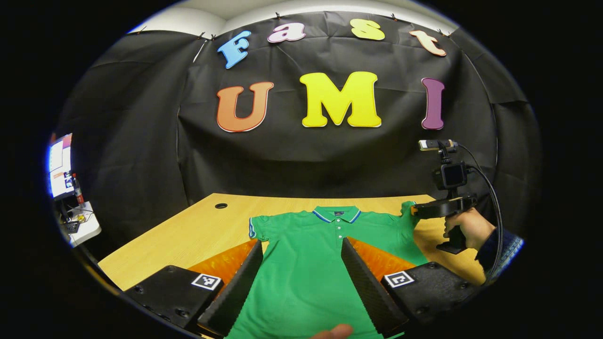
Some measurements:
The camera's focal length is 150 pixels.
Operator: Find the depth of the table @ column 188, row 236. Answer in centimeters.
Robot: 32.6 centimeters from the camera.
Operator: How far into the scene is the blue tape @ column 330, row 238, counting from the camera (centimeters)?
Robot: The camera can't see the blue tape from here.
